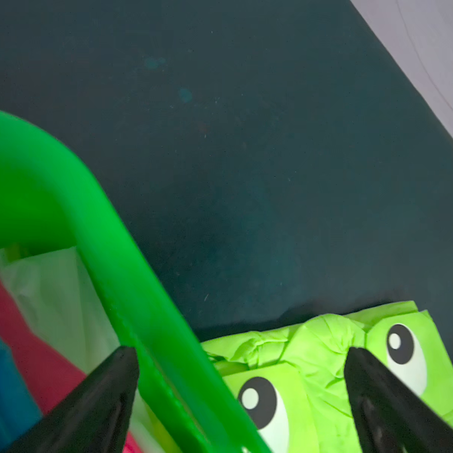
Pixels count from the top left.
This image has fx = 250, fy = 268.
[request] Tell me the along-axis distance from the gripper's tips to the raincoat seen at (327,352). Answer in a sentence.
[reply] The approach depth from the fingertips to the raincoat seen at (327,352) is about 6.7 centimeters.
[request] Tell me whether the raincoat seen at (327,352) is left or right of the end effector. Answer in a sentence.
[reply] The raincoat seen at (327,352) lies to the gripper's right.
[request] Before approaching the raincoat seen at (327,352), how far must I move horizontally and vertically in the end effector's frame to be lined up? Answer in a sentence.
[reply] In the end effector's frame, pointing the fingers straight at the raincoat seen at (327,352) calls for a shift of 6.3 centimeters to the right and 8.1 centimeters down.
